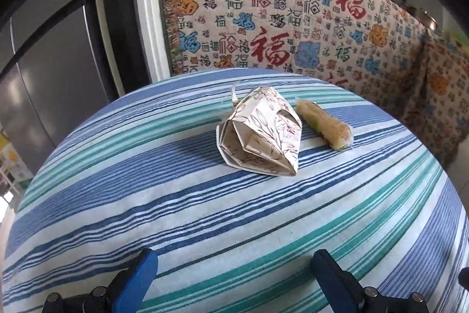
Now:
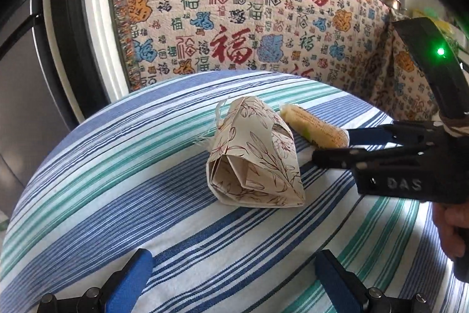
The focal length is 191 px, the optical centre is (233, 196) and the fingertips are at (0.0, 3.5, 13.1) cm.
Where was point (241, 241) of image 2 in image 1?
[235, 194]
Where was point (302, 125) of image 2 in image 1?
[313, 118]
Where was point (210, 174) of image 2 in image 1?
[219, 136]
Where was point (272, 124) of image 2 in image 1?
[280, 109]
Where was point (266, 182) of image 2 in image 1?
[264, 149]
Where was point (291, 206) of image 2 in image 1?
[284, 176]
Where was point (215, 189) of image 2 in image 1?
[223, 150]
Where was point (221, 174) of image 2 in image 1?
[229, 140]
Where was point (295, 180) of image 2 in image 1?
[289, 152]
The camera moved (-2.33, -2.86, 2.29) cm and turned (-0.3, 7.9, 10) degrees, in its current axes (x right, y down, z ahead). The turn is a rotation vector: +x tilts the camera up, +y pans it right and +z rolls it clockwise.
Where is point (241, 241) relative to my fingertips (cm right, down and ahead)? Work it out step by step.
Match in image 1: (235, 194)
Lens distortion: small
With the camera's turn undone = (235, 194) rotated by (0.3, -7.9, -10) degrees = (208, 195)
Shift in y = 195 - 241 = -46 px
Pixels from centre = 195 - 196 = -1 px
Depth = (focal length * move down - pixels from centre * move ahead) / shift = (191 * (-2.86) - (-1) * 2.29) / (-46) = (-546.26 - (-2.29)) / (-46) = -543.97 / (-46) = 11.8 cm
Right of the camera = (x - centre x) * depth / focal length = (241 - 233) * 11.8 / 191 = 0.5 cm
Down from the camera = (y - centre y) * depth / focal length = (241 - 196) * 11.8 / 191 = 2.8 cm
From the fingertips = (right, down, depth) - fingertips = (0.5, 2.8, 11.8) - (0.0, 3.5, 13.1) = (0.5, -0.7, -1.3) cm
If I closed now, would that point be between the fingertips? maybe
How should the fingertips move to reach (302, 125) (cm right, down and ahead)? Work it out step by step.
Match in image 1: (313, 118)
Lens distortion: large, but it has little effect on this depth
With the camera's turn undone = (313, 118) rotated by (0.3, -7.9, -10) degrees = (270, 110)
Shift in x = 270 - 302 = -32 px
Pixels from centre = 270 - 233 = 37 px
Depth = (focal length * move right - pixels from centre * move ahead) / shift = (191 * (-2.33) - 37 * 2.29) / (-32) = (-445.03 - 84.73) / (-32) = -529.76 / (-32) = 16.6 cm
Right of the camera: about 6.6 cm
Down from the camera: about -6.8 cm
From the fingertips = (right, down, depth) - fingertips = (6.6, -6.8, 16.6) - (0.0, 3.5, 13.1) = (6.6, -10.3, 3.5) cm
If I closed now, would that point be between the fingertips? no
